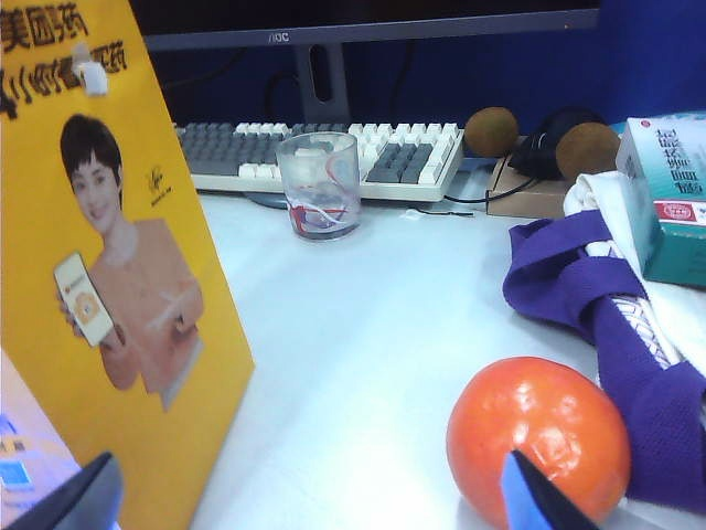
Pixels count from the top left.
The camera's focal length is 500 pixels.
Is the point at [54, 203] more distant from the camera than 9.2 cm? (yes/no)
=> yes
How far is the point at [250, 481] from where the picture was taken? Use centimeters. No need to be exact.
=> 27 cm
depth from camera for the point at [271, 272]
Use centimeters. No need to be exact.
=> 46 cm
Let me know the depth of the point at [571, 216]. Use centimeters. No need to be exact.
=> 35 cm
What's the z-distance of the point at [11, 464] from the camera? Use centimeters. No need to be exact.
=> 18 cm
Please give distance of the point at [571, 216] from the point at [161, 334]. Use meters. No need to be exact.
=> 0.28 m
